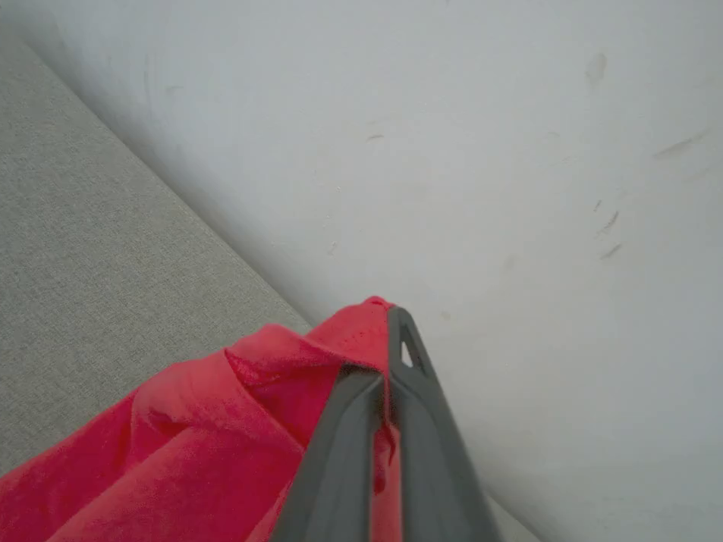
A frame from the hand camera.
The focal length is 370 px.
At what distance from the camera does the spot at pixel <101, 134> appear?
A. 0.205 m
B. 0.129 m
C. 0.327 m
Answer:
C
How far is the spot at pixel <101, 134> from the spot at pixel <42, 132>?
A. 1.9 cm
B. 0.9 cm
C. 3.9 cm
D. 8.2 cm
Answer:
C
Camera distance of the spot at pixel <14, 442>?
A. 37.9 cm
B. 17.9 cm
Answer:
B
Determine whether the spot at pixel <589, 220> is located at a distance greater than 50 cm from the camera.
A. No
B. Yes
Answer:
A
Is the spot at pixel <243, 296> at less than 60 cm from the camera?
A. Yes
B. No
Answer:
A
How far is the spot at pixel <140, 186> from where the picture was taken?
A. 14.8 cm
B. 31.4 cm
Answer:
B
